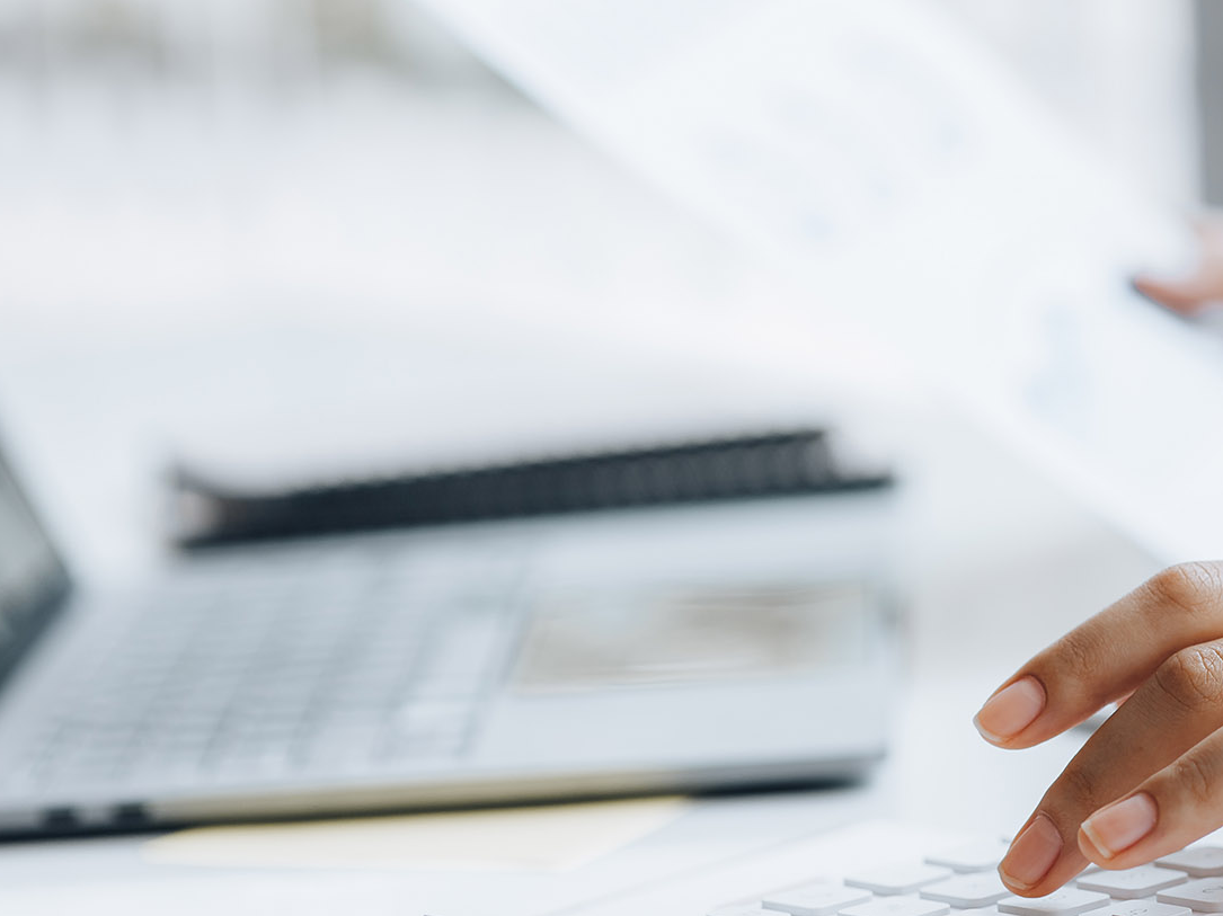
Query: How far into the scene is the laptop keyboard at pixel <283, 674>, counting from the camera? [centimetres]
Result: The laptop keyboard at pixel <283, 674> sits about 76.5 cm away.
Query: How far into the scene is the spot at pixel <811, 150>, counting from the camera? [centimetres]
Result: The spot at pixel <811, 150> sits about 78.7 cm away.
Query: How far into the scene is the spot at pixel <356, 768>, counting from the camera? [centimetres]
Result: The spot at pixel <356, 768> sits about 68.3 cm away.
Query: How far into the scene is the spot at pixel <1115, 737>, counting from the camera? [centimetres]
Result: The spot at pixel <1115, 737> sits about 54.0 cm away.
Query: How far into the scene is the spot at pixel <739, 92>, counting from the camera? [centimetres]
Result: The spot at pixel <739, 92> sits about 78.7 cm away.
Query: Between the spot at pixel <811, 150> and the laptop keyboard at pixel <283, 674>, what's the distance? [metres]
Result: It comes to 0.193 m.
